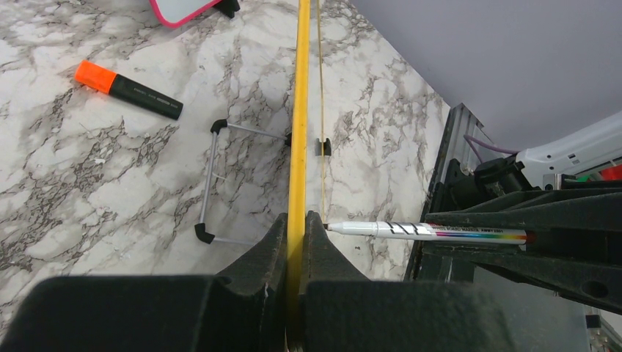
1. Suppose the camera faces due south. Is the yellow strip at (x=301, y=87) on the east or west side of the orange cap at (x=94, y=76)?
West.
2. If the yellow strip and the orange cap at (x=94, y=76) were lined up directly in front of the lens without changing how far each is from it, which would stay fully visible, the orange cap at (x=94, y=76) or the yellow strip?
The yellow strip.
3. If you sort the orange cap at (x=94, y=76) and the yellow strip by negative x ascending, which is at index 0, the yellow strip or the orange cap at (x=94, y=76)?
The yellow strip.
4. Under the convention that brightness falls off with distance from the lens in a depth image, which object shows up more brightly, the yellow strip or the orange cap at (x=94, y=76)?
The yellow strip.
